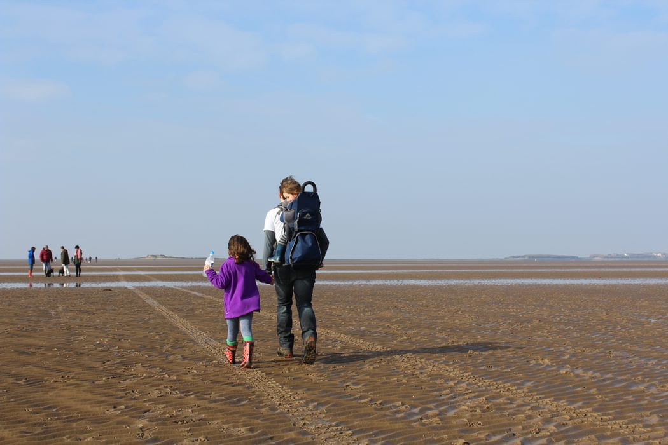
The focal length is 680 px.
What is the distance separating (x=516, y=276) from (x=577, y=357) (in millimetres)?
36244

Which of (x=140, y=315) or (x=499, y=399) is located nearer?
(x=499, y=399)

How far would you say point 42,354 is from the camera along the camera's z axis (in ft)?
31.9

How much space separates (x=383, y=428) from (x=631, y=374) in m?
4.17

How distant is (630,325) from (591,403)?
317 inches

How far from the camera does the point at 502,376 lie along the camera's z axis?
8.16 m

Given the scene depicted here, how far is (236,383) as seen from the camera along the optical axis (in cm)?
760

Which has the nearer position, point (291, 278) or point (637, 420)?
point (637, 420)

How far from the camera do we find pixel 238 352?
993 cm

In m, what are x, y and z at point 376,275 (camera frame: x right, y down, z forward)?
(3.00, 3.76, 47.88)

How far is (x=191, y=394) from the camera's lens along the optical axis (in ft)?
23.0

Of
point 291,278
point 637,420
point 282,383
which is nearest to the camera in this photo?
point 637,420

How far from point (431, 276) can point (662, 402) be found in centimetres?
3890

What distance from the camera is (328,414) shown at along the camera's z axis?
244 inches

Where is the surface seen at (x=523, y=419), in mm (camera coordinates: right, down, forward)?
(1687, 1755, 6027)

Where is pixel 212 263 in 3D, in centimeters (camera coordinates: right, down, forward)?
(-157, 53, 869)

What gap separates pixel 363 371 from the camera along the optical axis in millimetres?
8406

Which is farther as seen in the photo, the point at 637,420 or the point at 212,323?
the point at 212,323

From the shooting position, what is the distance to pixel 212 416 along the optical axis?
6.09 m

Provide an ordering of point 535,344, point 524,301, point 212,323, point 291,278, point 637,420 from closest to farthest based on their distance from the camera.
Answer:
point 637,420
point 291,278
point 535,344
point 212,323
point 524,301

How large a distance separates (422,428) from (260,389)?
7.17 feet

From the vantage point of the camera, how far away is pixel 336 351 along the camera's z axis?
10.2m

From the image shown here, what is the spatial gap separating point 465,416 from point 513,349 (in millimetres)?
4462
